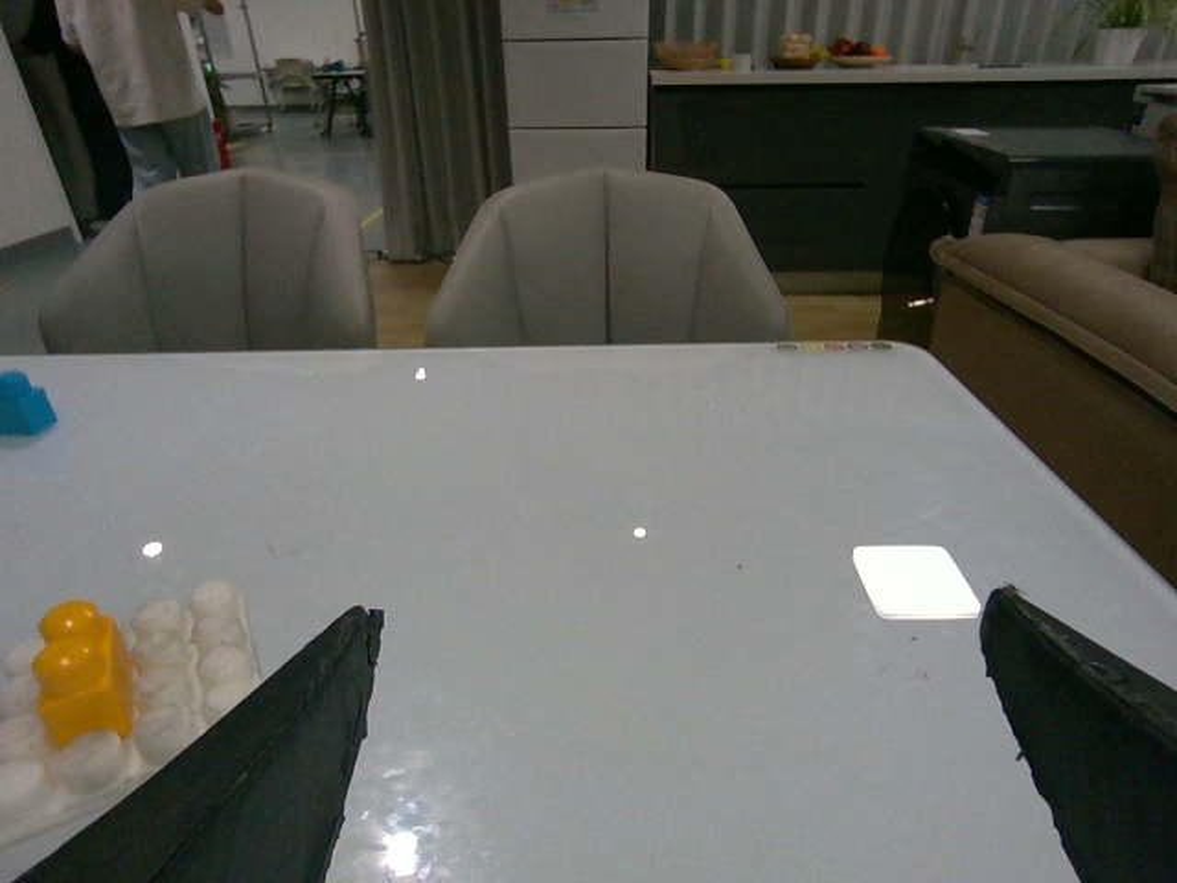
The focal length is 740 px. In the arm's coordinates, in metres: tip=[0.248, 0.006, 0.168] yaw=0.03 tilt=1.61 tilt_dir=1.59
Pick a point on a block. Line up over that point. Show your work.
Block: at (79, 672)
Going straight down, the gripper lands: below the picture
Offset right in the picture ≈ -0.265 m
Offset up in the picture ≈ 0.188 m
Picture right, in the arm's axes = (cos(yaw), sin(yaw)) = (cos(0.03), sin(0.03)) = (1.000, 0.030)
Picture up, in the arm's axes = (-sin(yaw), cos(yaw)) = (-0.030, 1.000)
Move = offset right * picture right + offset up * picture up = -0.265 * (1.000, 0.030) + 0.188 * (-0.030, 1.000) = (-0.271, 0.180) m
Goal = tip + move = (0.248, 0.006) + (-0.271, 0.180) = (-0.023, 0.186) m
Distance to move = sqrt((-0.271)^2 + 0.180^2) = 0.325 m
Lined up before the move (within 0.02 m)? 0.325 >= 0.02, so no
